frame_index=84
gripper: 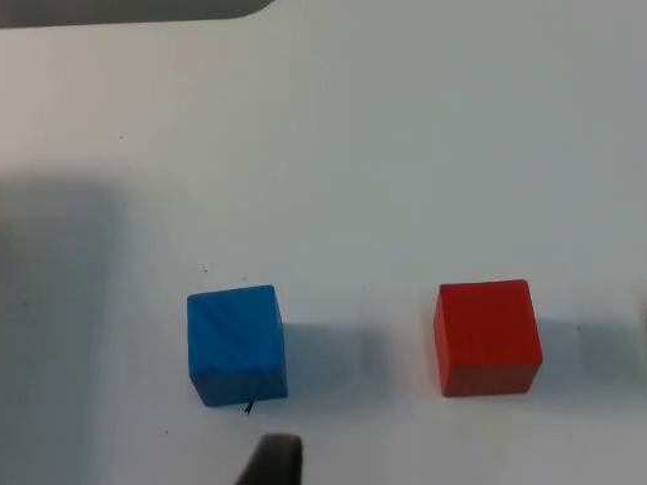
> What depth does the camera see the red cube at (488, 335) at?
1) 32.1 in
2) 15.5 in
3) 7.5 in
2
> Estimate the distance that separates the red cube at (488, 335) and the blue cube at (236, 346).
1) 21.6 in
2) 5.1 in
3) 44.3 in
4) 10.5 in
2
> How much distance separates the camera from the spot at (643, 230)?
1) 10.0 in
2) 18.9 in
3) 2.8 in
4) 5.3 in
2
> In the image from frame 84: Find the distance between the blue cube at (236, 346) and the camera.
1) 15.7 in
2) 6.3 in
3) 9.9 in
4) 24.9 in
1
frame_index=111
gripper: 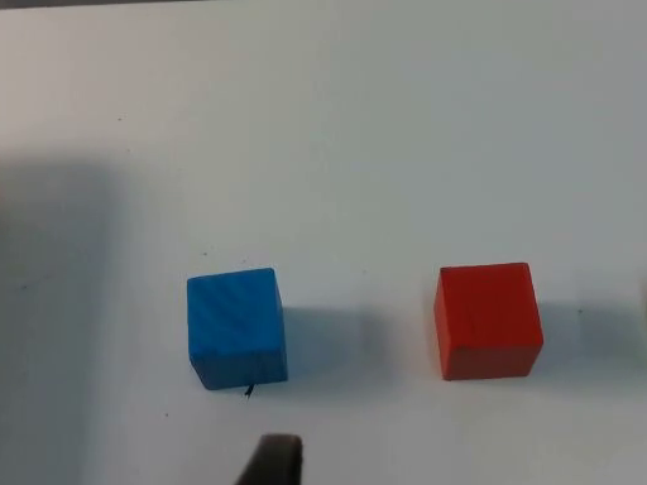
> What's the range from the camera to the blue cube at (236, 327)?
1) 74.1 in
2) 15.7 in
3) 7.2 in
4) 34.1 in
2
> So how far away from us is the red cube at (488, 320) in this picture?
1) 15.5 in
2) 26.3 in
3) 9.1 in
1
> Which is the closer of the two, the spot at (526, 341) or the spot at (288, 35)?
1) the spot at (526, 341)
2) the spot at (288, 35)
1
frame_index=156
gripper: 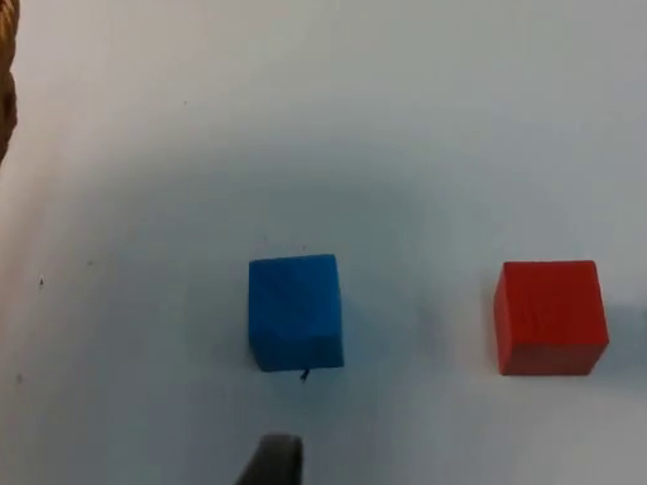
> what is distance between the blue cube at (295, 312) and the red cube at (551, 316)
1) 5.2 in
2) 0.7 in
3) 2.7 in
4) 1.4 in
1
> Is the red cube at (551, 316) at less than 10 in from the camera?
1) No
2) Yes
1
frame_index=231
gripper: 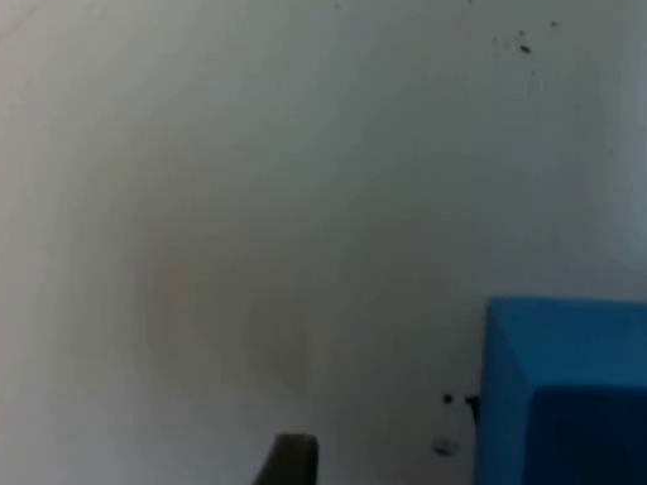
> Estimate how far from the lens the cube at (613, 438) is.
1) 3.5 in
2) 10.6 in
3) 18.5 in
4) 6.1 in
1
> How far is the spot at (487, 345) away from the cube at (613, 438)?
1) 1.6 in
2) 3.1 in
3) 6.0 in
1
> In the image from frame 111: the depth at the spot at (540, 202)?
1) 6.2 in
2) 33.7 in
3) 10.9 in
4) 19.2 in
4
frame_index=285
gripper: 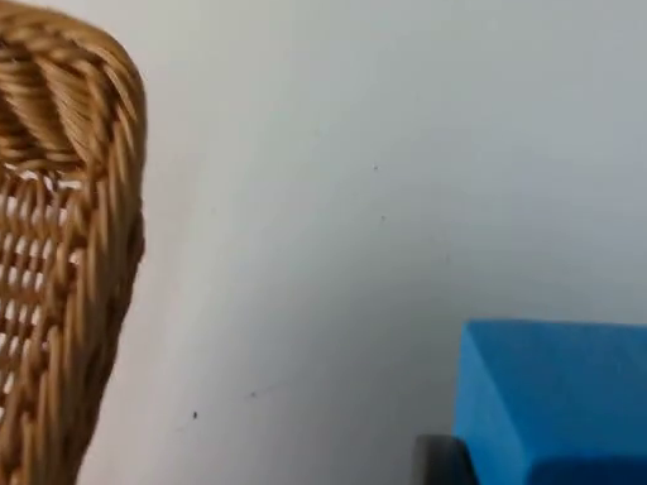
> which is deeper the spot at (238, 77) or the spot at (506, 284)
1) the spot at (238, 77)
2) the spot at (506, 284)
1
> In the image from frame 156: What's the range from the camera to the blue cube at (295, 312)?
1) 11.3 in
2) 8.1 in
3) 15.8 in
3
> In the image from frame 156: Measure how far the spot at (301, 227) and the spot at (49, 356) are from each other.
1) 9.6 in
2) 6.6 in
2
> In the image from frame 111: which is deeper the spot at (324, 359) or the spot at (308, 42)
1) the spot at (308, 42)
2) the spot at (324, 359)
1
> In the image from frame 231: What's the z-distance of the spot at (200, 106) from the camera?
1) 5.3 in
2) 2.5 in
1
